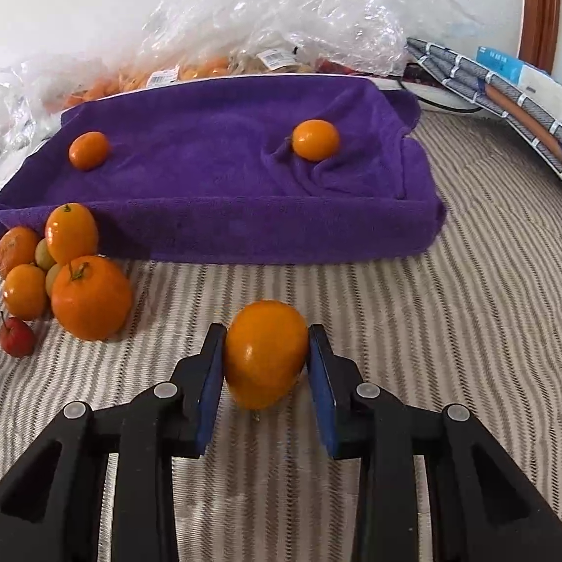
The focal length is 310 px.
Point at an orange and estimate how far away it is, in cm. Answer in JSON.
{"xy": [266, 352], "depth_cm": 9.6}
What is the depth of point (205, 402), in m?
0.075
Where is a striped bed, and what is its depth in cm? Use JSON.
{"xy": [483, 315], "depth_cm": 12.8}
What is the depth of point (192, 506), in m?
0.086
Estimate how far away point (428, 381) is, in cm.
11.2
